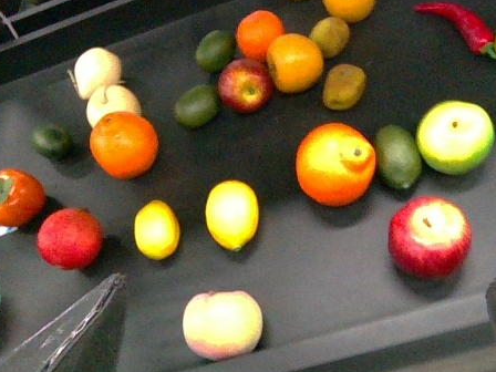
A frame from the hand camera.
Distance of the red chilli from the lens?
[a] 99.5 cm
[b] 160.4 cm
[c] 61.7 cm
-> c
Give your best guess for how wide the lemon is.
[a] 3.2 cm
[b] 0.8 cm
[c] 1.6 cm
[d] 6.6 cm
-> d
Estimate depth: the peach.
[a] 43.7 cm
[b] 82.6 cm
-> a
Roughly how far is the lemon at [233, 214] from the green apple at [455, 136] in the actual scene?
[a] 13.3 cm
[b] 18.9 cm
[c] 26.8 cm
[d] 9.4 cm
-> c
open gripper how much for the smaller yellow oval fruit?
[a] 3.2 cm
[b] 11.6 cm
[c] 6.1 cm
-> c
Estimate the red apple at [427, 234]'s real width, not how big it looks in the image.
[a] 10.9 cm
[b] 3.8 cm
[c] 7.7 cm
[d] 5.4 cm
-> c
